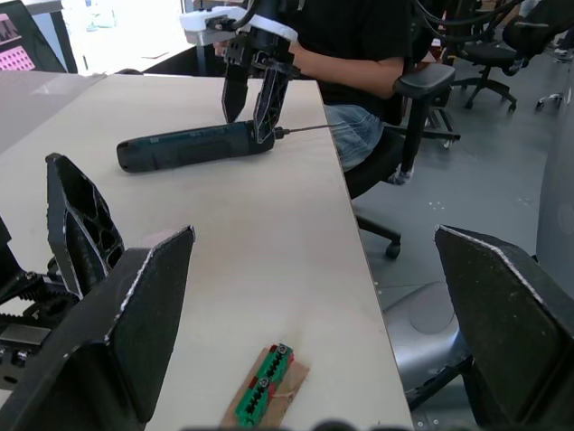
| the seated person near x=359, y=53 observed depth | 35.2 inches |
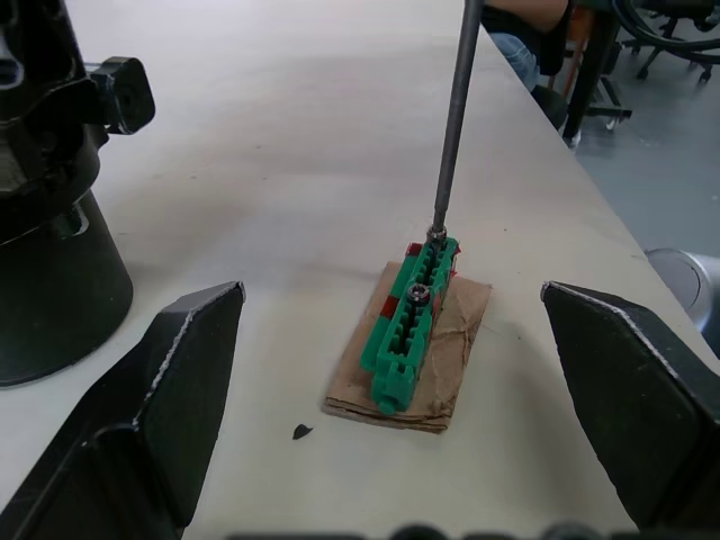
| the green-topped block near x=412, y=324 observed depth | 3.8 inches |
